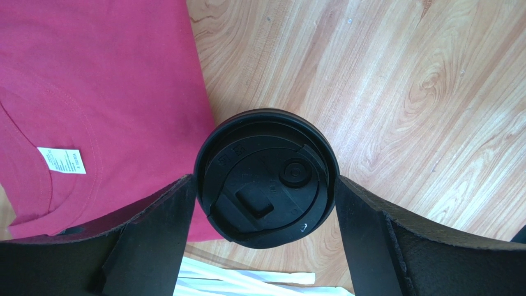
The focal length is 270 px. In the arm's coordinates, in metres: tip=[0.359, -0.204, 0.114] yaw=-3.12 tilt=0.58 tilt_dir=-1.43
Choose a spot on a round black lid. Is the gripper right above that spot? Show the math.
Round black lid: at (267, 172)
Going straight down, the gripper lands at: (265, 184)
Gap right in the picture ≈ 0.001 m
Gap up in the picture ≈ 0.008 m
Picture right, in the arm's axes = (cos(yaw), sin(yaw)) = (cos(-3.12), sin(-3.12)) = (-1.000, -0.022)
Picture up, in the arm's axes = (-sin(yaw), cos(yaw)) = (0.022, -1.000)
Move = gap right × picture right + gap up × picture up = 0.001 × (-1.000, -0.022) + 0.008 × (0.022, -1.000) = (-0.001, -0.008) m
New position = tip + move = (0.359, -0.204) + (-0.001, -0.008) = (0.358, -0.212) m
Distance to move = √((-0.001)² + (-0.008)²) = 0.008 m
Lined up (within 0.02 m)? 0.008 < 0.02, so yes
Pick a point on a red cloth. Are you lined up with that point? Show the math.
Red cloth: at (103, 93)
Going straight down, the gripper lands at: (265, 184)
Gap right in the picture ≈ -0.142 m
Gap up in the picture ≈ 0.041 m
Picture right, in the arm's axes = (cos(yaw), sin(yaw)) = (cos(-3.12), sin(-3.12)) = (-1.000, -0.022)
Picture up, in the arm's axes = (-sin(yaw), cos(yaw)) = (0.022, -1.000)
Move = gap right × picture right + gap up × picture up = -0.142 × (-1.000, -0.022) + 0.041 × (0.022, -1.000) = (0.143, -0.038) m
New position = tip + move = (0.359, -0.204) + (0.143, -0.038) = (0.502, -0.242) m
Distance to move = √(0.143² + (-0.038)²) = 0.148 m
Lined up (within 0.02 m)? 0.148 ≥ 0.02, so no
